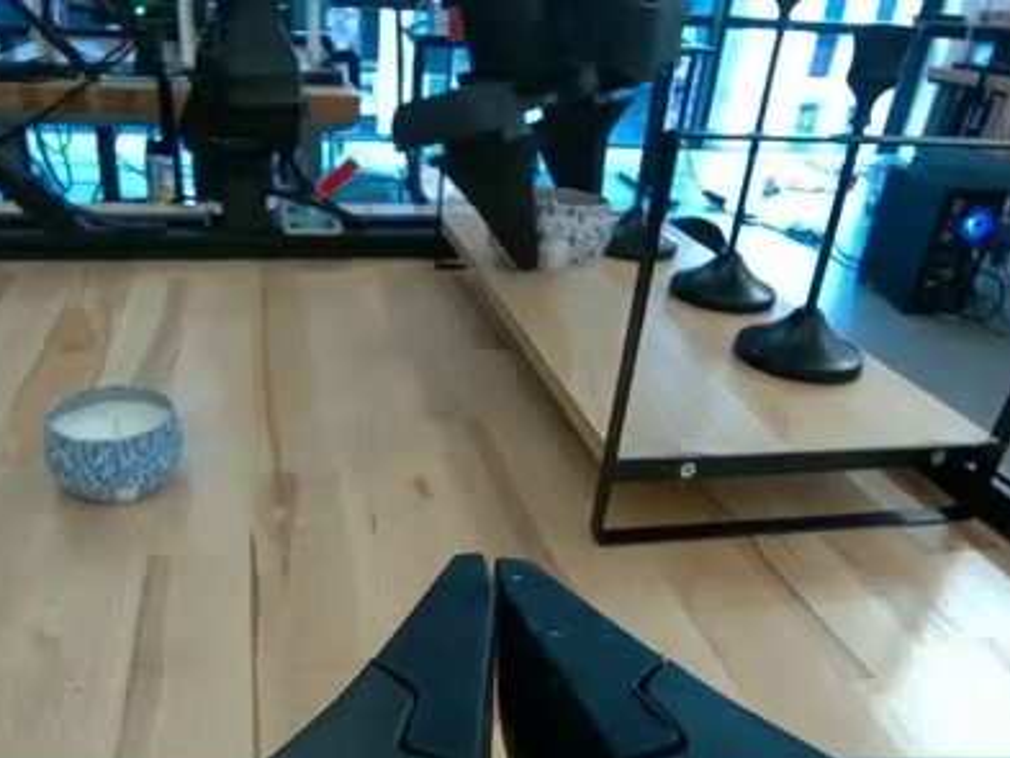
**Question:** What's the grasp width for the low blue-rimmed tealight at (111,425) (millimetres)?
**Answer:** 59 mm.

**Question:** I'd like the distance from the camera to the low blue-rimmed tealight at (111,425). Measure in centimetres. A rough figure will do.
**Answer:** 40 cm.

